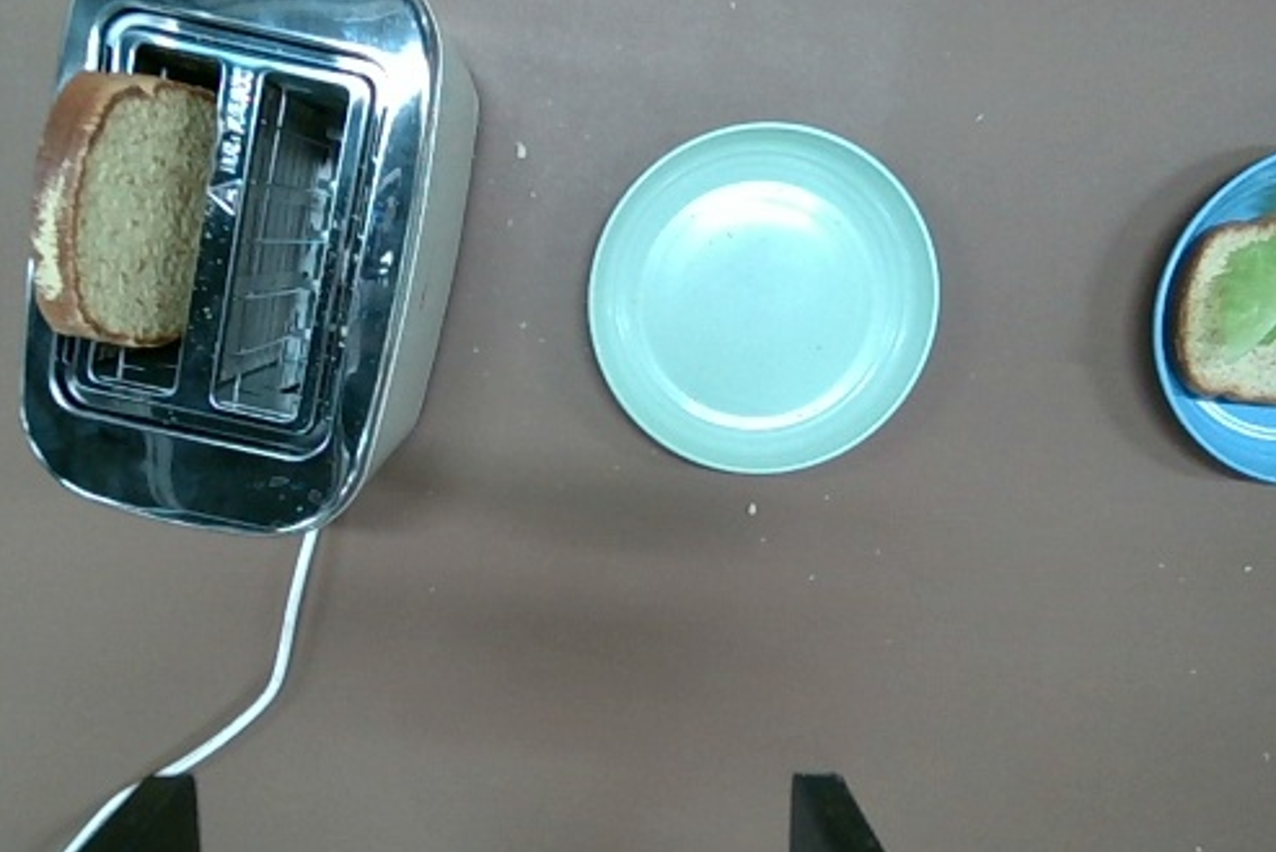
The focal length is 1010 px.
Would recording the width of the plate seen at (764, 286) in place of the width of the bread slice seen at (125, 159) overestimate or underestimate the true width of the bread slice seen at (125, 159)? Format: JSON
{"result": "overestimate"}
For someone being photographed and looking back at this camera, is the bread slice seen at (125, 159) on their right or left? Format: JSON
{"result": "right"}
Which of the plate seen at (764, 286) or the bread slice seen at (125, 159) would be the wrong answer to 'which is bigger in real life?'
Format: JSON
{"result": "the bread slice"}
